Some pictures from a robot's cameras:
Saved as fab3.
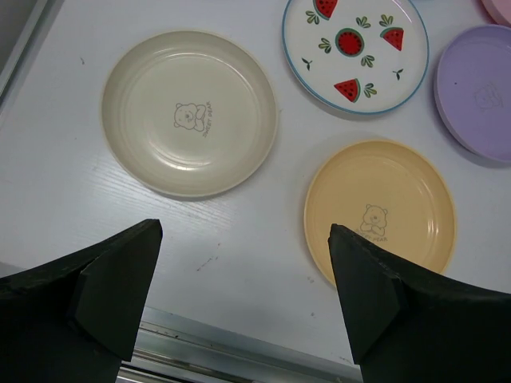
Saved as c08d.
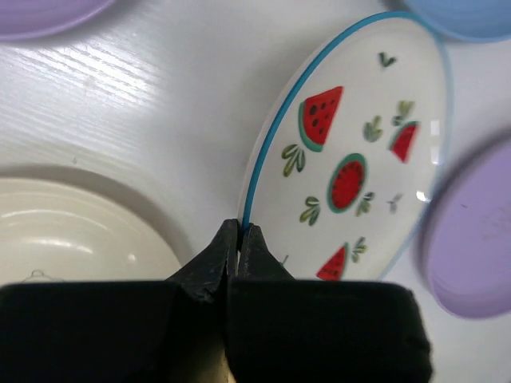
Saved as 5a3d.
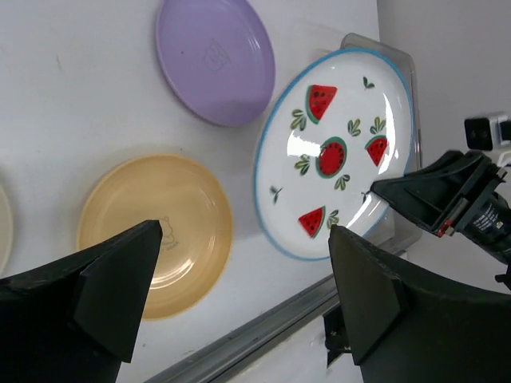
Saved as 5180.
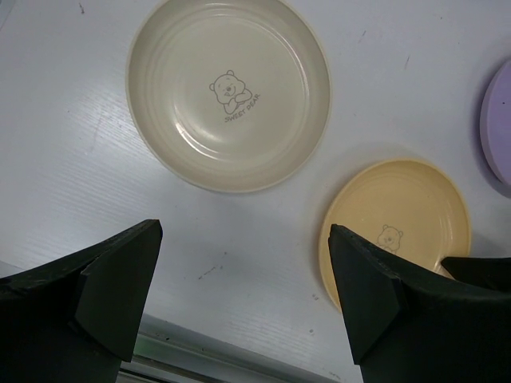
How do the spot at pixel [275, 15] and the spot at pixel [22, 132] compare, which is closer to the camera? the spot at pixel [22, 132]
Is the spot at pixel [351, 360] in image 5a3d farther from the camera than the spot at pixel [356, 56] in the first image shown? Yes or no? yes
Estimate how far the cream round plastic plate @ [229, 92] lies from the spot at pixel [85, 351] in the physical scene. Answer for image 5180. approximately 10.9 inches
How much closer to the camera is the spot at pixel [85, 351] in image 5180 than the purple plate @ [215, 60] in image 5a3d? 14.3 inches
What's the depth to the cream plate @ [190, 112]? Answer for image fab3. approximately 14.8 inches
